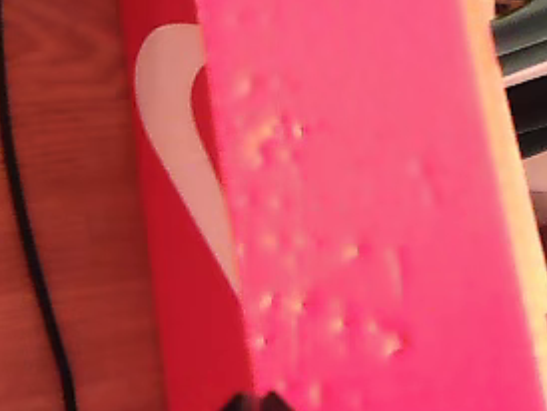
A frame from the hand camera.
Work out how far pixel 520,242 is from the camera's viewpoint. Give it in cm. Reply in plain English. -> From where the picture was taken, pixel 520,242 is about 12.5 cm away.
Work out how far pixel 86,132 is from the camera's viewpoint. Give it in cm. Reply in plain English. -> From where the picture was taken, pixel 86,132 is about 38.9 cm away.
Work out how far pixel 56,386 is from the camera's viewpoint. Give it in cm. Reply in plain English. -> From where the picture was taken, pixel 56,386 is about 34.4 cm away.
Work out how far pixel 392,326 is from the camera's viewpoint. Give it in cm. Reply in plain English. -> From where the picture was taken, pixel 392,326 is about 12.7 cm away.
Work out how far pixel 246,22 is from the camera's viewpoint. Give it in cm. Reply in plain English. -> From where the picture was taken, pixel 246,22 is about 13.9 cm away.
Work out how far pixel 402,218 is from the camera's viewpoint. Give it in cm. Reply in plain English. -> From where the picture was taken, pixel 402,218 is about 12.9 cm away.
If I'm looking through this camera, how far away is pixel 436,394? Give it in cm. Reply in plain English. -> In this image, the depth of pixel 436,394 is roughly 12.5 cm.
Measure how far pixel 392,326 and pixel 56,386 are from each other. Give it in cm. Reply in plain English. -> The distance from pixel 392,326 to pixel 56,386 is 24.5 cm.
